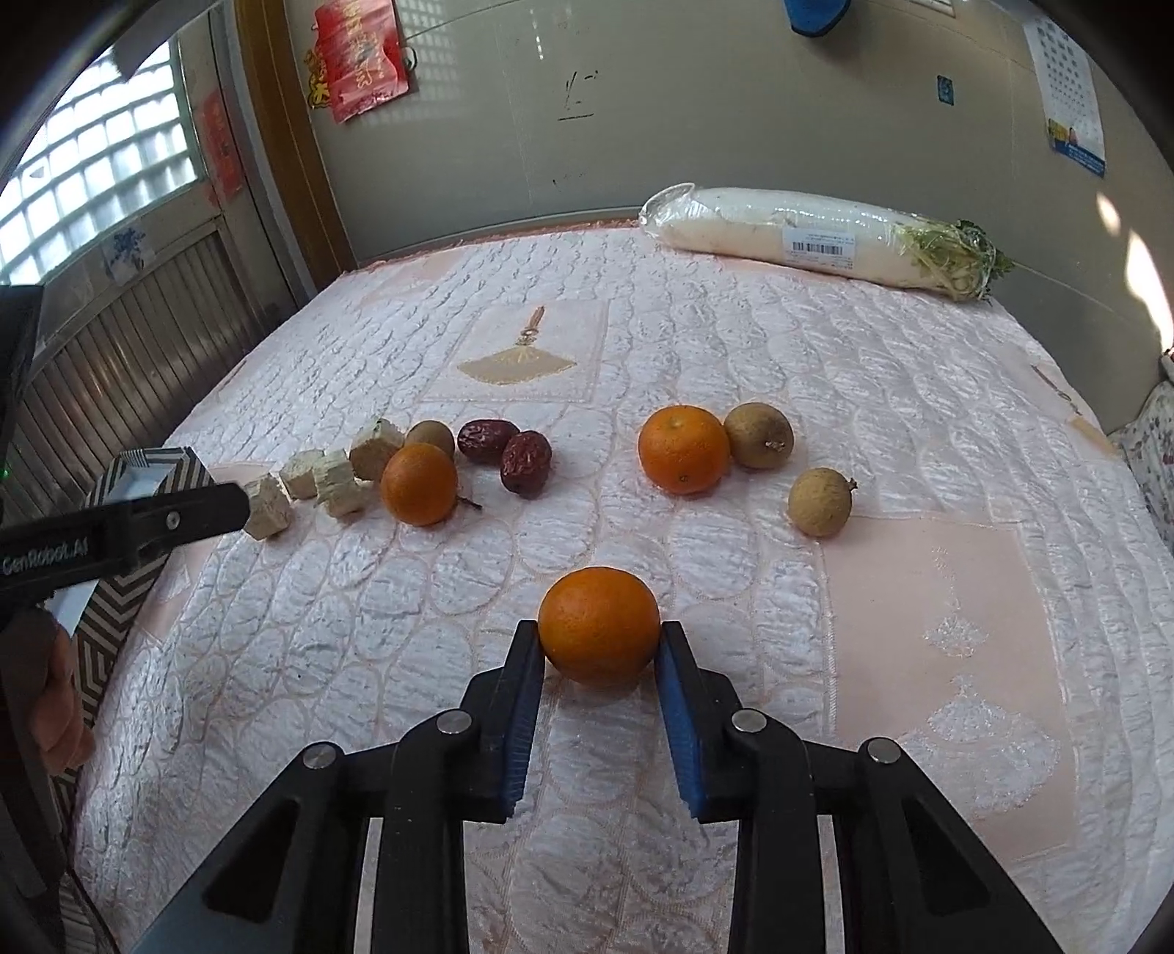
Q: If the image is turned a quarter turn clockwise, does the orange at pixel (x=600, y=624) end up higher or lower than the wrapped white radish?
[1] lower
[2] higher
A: 2
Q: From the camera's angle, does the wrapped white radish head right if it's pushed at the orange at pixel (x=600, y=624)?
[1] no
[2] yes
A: 1
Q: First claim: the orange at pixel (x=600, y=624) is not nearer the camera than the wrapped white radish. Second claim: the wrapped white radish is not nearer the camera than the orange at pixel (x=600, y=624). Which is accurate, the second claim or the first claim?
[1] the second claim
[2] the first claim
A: 1
